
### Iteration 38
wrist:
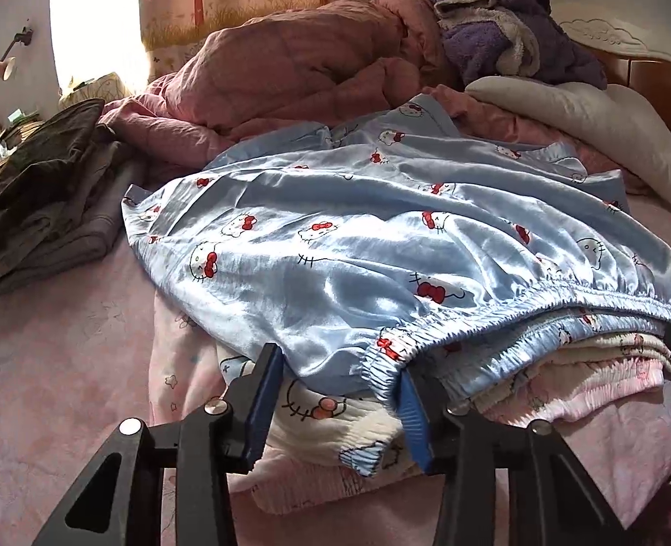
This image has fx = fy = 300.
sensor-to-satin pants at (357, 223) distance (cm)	19.2
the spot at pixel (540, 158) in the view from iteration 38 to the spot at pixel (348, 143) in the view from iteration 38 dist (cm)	28.8

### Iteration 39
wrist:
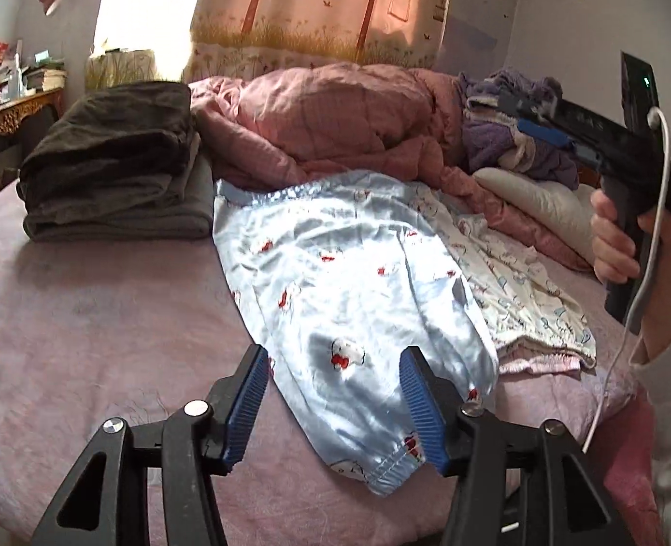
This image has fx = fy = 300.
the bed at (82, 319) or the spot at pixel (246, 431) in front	spot at pixel (246, 431)
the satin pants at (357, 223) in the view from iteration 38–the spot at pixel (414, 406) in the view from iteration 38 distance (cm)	13.4
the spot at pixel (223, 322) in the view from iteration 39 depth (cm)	24.8

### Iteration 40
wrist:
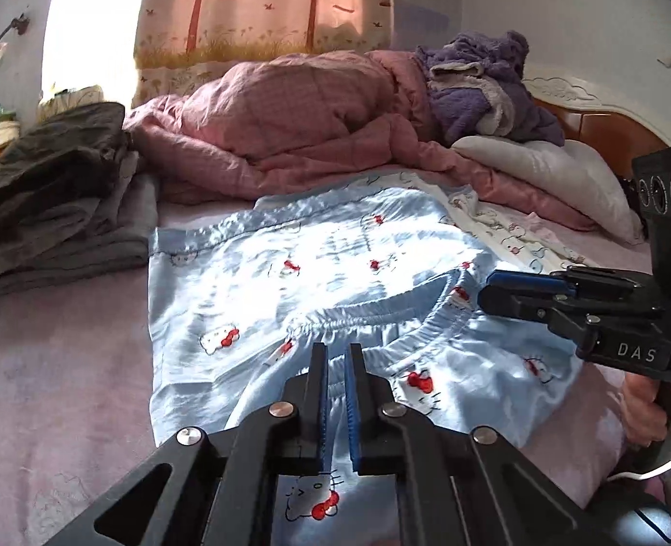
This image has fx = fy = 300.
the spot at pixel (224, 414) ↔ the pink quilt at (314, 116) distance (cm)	42.5
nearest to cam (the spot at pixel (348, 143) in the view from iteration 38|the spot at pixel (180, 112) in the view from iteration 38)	spot at pixel (348, 143) in the view from iteration 38
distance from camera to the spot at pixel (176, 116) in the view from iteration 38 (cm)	41.2

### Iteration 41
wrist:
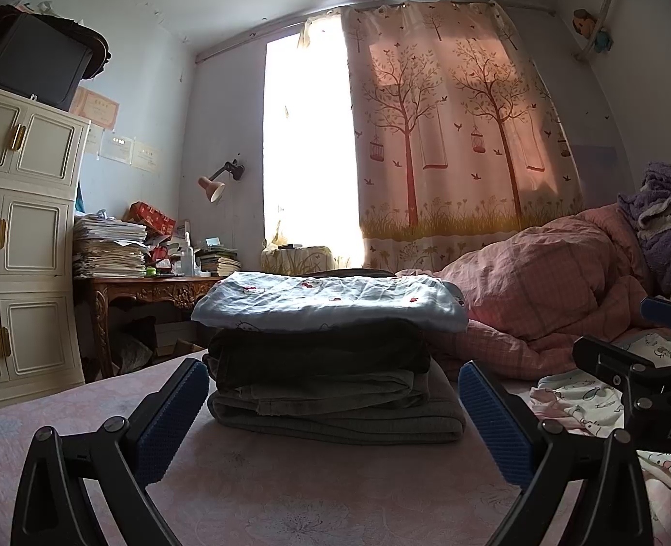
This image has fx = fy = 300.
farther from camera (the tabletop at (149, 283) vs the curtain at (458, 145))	curtain
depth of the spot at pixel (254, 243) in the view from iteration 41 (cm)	159.8
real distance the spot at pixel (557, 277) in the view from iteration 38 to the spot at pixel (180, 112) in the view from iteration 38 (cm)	53.8
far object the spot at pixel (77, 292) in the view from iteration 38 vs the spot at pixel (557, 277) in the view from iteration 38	spot at pixel (77, 292) in the view from iteration 38
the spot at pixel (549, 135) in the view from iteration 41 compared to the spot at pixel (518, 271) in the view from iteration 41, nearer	spot at pixel (518, 271) in the view from iteration 41
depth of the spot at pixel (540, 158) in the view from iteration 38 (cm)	33.9
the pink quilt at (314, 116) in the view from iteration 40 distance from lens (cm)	41.6
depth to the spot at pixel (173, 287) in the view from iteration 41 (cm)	109.0
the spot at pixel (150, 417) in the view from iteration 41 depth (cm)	6.6
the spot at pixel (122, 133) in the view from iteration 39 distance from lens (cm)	25.2
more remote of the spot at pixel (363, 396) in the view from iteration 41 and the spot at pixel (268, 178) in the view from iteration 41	spot at pixel (268, 178) in the view from iteration 41
